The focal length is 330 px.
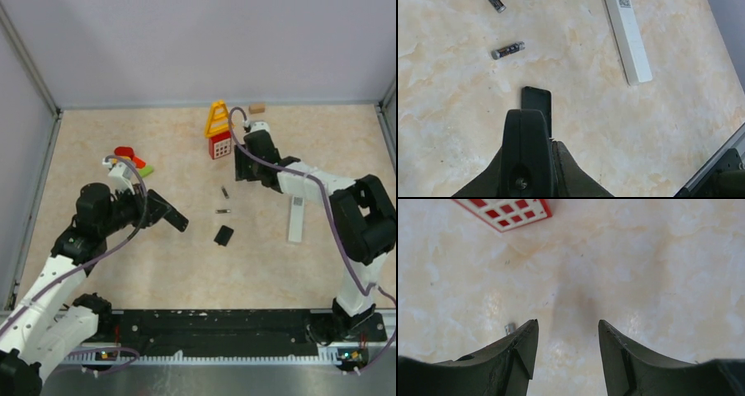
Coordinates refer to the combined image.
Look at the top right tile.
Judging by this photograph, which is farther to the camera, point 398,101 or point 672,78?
point 672,78

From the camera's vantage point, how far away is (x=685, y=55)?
62.5 cm

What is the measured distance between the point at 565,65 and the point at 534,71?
0.167 ft

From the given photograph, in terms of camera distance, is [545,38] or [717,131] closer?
[545,38]

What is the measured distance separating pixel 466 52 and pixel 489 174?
25.7cm

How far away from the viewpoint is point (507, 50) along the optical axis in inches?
14.35

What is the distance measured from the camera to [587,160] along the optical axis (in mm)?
412

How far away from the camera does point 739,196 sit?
532 millimetres

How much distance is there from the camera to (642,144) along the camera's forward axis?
1.604ft

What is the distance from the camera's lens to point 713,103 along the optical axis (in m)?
0.652

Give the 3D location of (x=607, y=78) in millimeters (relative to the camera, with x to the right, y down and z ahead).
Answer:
(49, -27, 470)

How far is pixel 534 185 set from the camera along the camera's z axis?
0.273 ft

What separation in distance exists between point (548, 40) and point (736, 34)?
1.782 feet

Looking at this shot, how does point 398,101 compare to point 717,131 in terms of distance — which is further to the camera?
point 717,131

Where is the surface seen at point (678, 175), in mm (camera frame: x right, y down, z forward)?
(166, 121, 529)

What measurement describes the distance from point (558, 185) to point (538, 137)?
0.021m

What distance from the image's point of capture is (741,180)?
0.536 m

